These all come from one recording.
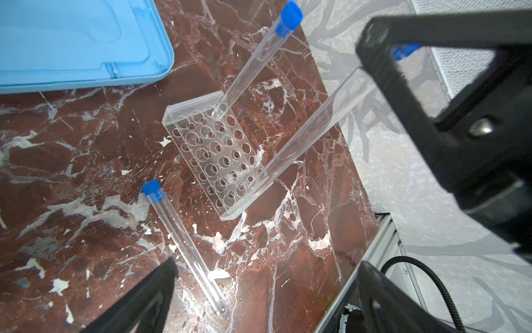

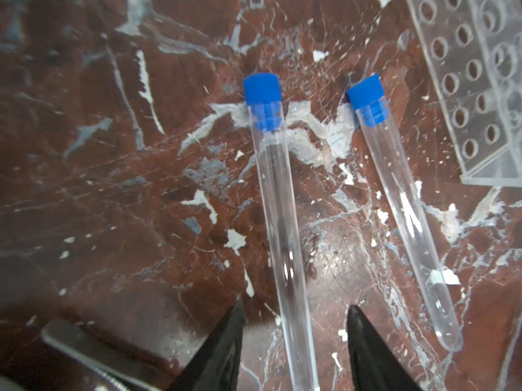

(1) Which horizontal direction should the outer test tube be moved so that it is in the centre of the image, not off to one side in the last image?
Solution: left
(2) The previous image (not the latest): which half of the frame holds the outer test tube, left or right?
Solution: left
